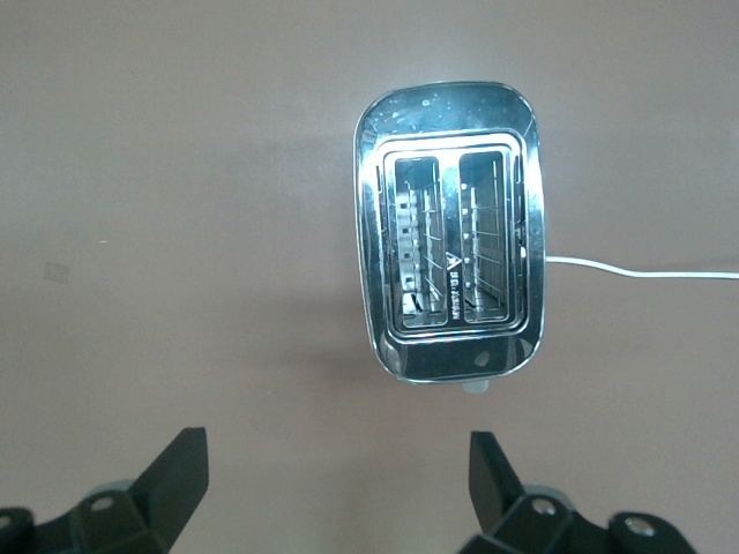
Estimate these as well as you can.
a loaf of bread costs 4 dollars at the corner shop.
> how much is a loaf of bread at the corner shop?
4 dollars
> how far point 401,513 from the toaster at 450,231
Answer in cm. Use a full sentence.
The Euclidean distance from point 401,513 to the toaster at 450,231 measures 42.7 cm.
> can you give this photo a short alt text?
shiny two-slot toaster seen from above
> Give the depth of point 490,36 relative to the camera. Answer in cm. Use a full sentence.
The depth of point 490,36 is 51.7 cm.
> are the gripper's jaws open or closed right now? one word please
open
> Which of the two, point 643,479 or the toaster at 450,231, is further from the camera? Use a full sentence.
Looking at point 643,479 and the toaster at 450,231, the one further back is point 643,479.
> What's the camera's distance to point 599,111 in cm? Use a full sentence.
The camera is separated from point 599,111 by 52.9 cm.
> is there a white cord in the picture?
yes, a white cord runs off to the right.
